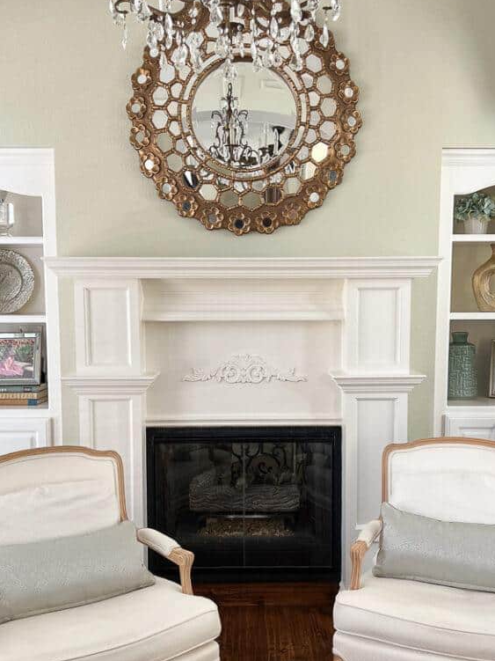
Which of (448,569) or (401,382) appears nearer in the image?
(448,569)

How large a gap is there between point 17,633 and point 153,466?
4.48 ft

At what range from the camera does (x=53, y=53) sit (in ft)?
11.0

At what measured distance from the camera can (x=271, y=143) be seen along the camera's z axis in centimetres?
336

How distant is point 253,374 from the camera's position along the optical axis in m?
3.52

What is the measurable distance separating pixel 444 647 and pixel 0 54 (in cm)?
305

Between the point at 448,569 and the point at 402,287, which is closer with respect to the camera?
the point at 448,569

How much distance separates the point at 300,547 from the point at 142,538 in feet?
3.62

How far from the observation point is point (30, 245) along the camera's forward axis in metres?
3.69

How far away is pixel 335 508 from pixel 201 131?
74.5 inches

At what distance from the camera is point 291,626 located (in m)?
3.17

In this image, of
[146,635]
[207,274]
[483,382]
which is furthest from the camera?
[483,382]

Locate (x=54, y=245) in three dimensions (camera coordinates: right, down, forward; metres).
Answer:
(-0.91, -0.40, 3.43)

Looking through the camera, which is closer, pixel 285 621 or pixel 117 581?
pixel 117 581

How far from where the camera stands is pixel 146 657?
2145 mm

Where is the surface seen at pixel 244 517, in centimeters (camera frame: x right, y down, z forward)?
(-1, 93, 357)

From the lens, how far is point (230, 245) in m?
3.40

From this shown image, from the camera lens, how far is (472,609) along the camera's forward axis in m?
2.28

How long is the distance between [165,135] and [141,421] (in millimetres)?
1317

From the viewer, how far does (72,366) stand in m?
3.47

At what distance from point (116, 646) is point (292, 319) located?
1.75 metres

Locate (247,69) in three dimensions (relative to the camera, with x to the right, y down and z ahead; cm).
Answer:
(0, -118, 334)

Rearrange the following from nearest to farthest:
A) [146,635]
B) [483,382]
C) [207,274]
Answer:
[146,635]
[207,274]
[483,382]
